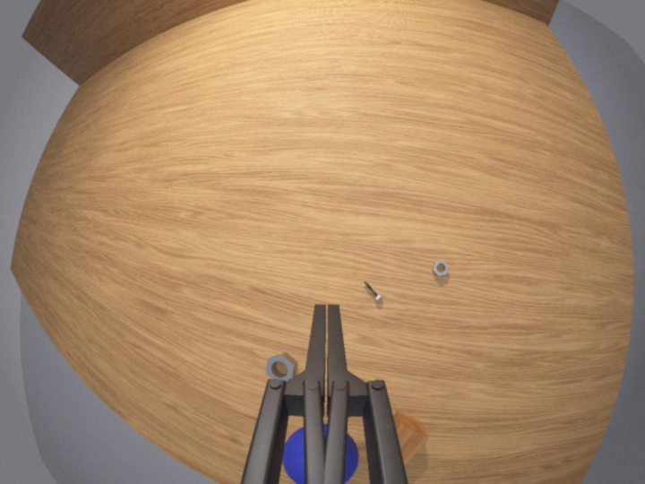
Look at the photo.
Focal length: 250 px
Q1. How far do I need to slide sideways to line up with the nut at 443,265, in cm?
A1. right 11

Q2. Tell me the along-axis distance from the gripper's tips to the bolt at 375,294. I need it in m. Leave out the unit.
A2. 0.06

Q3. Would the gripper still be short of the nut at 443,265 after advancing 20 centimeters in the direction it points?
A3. No

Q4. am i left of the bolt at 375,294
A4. Yes

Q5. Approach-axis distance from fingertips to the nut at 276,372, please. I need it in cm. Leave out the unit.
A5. 3

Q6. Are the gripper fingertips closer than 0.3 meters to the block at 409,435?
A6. Yes

